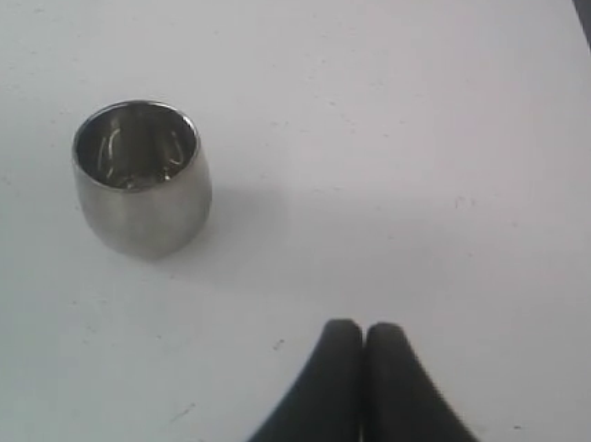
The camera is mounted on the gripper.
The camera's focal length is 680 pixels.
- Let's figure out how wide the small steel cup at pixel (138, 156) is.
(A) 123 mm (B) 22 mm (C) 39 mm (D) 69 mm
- (D) 69 mm
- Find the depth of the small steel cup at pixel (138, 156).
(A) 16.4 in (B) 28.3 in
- (A) 16.4 in
